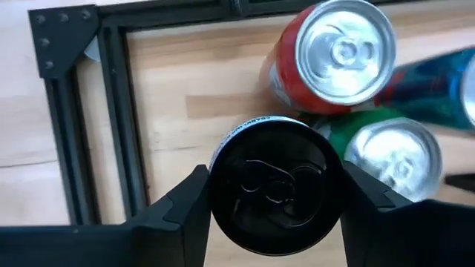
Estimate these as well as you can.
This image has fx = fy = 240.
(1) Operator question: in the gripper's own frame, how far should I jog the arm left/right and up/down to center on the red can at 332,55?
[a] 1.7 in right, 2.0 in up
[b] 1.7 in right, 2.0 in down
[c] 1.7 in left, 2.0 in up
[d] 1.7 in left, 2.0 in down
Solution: a
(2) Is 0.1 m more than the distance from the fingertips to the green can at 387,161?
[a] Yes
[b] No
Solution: a
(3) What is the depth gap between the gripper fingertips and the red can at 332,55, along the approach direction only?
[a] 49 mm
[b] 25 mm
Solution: a
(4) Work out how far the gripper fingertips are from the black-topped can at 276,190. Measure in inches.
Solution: 0.7 in.
